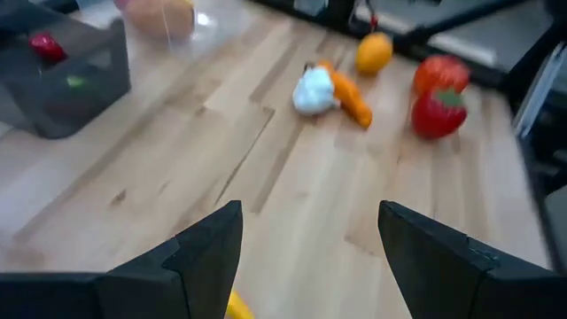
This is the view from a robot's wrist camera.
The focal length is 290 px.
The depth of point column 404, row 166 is 374 millimeters.
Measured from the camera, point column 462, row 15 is 482 millimeters away.
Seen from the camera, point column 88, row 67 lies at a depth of 284 millimeters.
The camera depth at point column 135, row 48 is 419 millimeters.
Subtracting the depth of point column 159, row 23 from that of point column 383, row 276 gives -119 millimeters.
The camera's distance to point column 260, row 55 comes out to 468 millimeters.
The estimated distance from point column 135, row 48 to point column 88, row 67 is 155 millimeters.
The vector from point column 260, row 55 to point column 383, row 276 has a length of 370 millimeters.
